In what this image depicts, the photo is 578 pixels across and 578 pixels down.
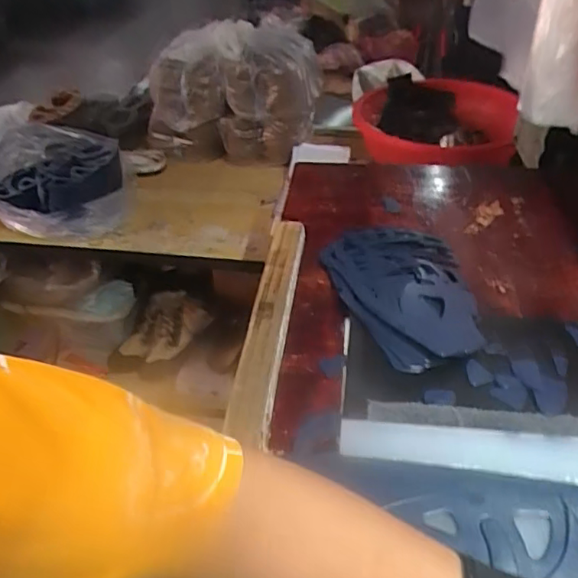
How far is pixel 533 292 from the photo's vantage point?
0.650m

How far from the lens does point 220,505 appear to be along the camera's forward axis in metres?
0.267

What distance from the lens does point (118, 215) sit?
1.162m

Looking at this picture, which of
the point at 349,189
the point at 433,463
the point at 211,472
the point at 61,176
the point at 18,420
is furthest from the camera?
the point at 61,176

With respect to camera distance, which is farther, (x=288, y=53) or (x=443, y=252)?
(x=288, y=53)

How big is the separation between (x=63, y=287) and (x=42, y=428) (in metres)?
1.239

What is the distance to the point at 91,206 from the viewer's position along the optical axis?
112.5cm

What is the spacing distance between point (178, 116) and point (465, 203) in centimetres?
77.3

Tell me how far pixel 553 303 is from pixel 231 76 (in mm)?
932

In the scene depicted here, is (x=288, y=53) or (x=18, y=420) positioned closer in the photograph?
(x=18, y=420)

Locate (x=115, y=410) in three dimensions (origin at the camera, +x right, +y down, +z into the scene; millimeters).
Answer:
(-82, 58, 265)

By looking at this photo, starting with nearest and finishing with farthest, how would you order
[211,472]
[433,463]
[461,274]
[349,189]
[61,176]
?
[211,472]
[433,463]
[461,274]
[349,189]
[61,176]

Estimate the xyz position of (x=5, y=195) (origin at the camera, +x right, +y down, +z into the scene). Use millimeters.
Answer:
(-566, -187, 1118)

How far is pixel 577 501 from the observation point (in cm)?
37.0

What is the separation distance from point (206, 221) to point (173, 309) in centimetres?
34.3

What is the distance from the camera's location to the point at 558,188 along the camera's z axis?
782mm

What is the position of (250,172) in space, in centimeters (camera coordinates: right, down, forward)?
(-8.9, -27.0, 129.6)

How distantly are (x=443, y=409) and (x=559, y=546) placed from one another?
157 mm

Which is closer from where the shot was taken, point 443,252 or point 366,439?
point 366,439

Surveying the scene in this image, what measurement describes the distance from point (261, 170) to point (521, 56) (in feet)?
2.062

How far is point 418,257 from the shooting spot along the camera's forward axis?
2.204ft

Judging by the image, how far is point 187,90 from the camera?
1294 millimetres

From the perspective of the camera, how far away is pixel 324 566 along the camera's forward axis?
26.7 centimetres
